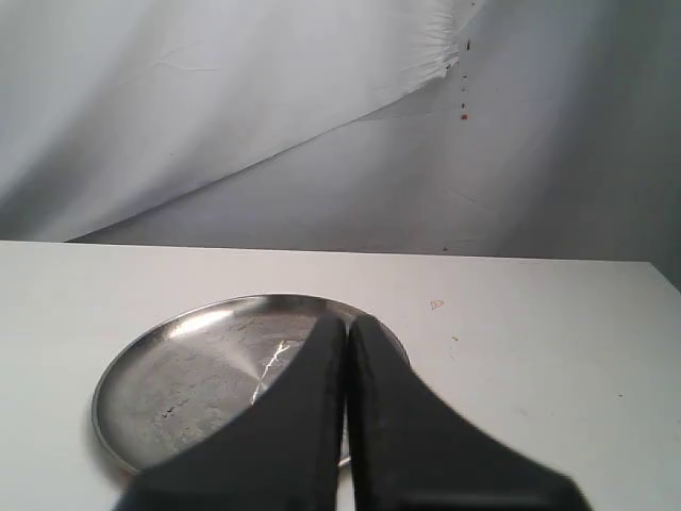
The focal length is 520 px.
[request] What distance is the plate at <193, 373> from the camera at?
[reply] 474mm
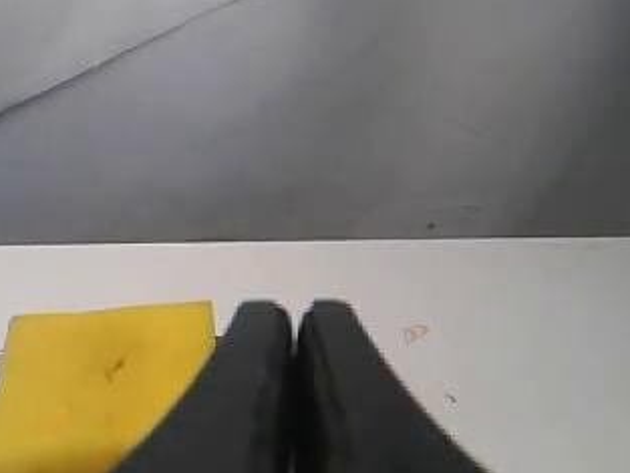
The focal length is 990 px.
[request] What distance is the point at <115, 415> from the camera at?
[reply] 420mm
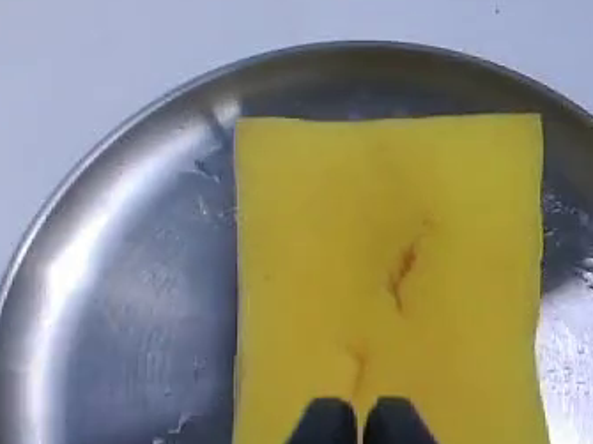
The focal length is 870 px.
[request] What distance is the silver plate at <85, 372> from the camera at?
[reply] 322mm
